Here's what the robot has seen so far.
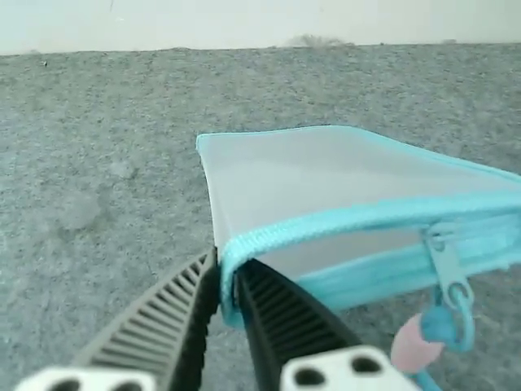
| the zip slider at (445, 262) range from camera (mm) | 139 |
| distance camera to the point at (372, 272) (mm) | 139 |
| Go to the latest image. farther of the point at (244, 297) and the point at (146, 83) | point at (146, 83) |
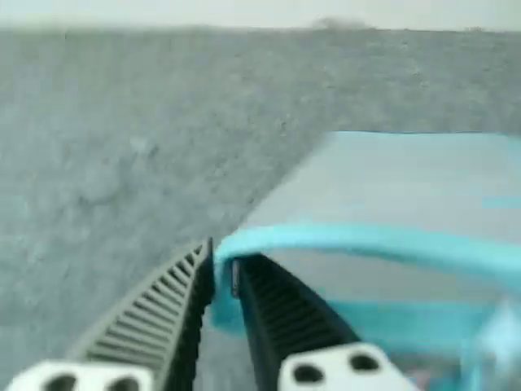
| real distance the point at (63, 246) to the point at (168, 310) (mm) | 179 |
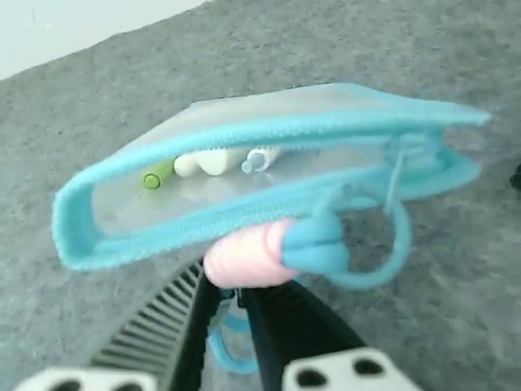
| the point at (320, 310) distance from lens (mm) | 98 |
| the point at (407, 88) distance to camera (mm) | 244 |
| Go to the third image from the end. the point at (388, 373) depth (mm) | 72 |
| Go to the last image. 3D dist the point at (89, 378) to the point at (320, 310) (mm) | 56 |
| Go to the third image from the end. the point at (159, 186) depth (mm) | 263 |
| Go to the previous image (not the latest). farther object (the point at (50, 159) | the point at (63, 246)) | point at (50, 159) |
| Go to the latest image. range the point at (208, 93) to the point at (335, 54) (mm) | 101 |
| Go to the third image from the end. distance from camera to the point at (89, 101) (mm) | 319 |
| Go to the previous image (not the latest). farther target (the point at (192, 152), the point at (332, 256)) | point at (192, 152) |
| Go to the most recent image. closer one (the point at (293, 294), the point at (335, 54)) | point at (293, 294) |
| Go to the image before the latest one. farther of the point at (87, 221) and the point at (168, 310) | point at (87, 221) |
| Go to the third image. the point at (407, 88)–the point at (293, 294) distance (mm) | 191 |
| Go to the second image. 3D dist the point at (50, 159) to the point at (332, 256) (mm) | 221 |
